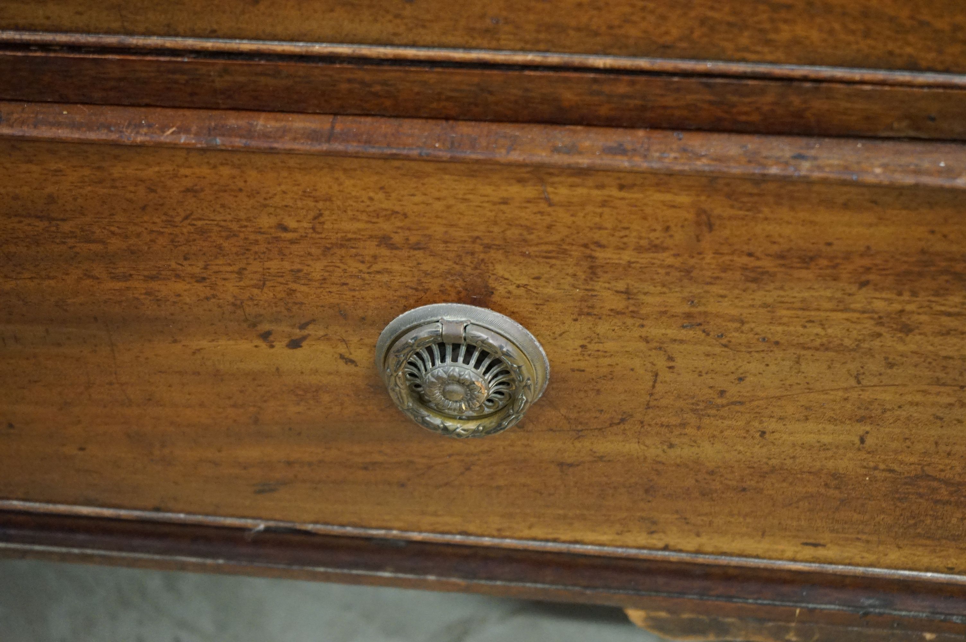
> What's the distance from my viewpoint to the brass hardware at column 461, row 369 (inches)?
16.0 in
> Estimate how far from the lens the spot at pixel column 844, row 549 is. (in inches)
18.6 in
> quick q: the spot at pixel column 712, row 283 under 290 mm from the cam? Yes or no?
no
